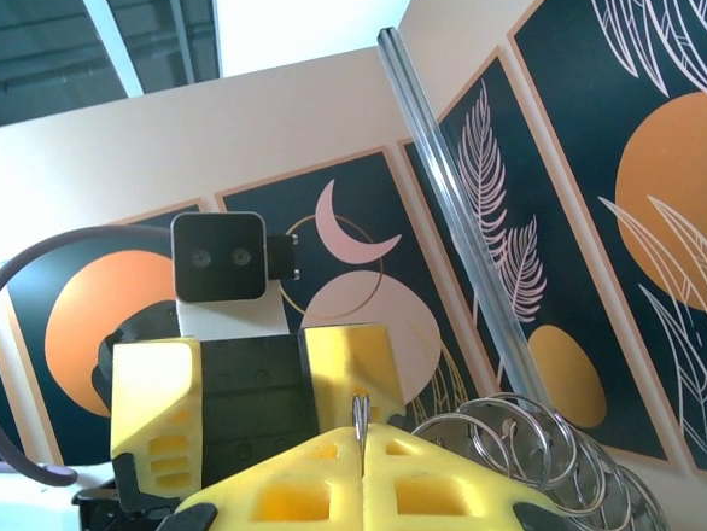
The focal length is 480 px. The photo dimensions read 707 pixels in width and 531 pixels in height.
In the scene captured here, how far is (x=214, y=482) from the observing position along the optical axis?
18.3 centimetres

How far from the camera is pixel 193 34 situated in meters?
2.609

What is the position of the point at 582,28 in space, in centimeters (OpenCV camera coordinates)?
(26.1, -27.1, 54.6)

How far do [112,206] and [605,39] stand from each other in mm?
722

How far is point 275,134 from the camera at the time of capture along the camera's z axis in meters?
0.850

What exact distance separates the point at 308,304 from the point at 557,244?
40.7cm

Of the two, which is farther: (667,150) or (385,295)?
(385,295)

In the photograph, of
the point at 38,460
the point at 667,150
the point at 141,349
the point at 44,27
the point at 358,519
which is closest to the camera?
the point at 358,519

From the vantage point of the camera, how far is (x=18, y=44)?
2.487m

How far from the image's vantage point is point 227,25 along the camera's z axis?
2.161m

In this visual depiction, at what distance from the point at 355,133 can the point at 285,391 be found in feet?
2.439

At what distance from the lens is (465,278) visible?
2.911 feet

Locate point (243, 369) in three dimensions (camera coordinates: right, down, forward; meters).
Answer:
(-0.048, 0.045, 0.204)

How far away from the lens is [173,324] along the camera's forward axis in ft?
0.916

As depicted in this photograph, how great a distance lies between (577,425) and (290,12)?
129.3cm

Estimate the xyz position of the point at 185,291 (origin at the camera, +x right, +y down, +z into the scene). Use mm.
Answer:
(-76, 12, 215)

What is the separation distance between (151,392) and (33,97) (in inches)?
120.65

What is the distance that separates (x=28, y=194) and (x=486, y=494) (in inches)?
34.08

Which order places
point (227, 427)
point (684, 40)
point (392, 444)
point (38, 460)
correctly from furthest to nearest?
1. point (38, 460)
2. point (684, 40)
3. point (227, 427)
4. point (392, 444)

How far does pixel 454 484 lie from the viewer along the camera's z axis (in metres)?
0.069

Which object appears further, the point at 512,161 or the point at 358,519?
the point at 512,161

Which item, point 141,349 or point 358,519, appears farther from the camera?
point 141,349

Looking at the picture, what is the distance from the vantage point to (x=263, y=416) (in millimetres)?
200
